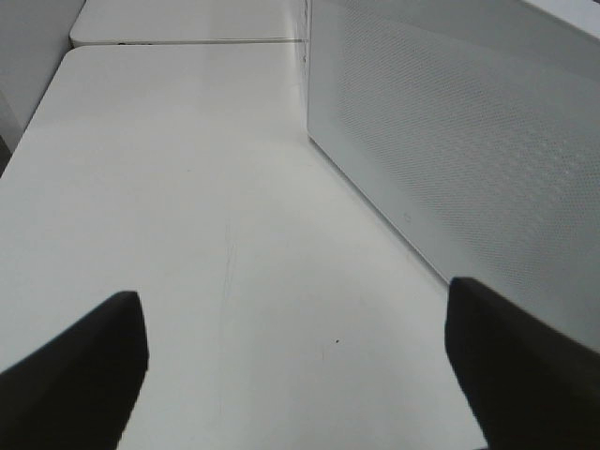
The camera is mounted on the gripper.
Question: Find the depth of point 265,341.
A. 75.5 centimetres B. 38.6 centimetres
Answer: B

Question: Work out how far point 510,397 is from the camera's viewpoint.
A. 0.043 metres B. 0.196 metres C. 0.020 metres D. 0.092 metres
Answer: D

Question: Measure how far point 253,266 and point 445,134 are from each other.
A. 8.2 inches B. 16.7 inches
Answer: A

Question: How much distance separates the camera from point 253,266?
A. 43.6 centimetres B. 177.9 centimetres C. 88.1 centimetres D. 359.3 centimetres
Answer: A

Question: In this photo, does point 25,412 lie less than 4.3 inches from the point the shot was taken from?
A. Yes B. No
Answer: A

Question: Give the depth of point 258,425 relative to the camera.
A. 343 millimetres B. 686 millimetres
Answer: A

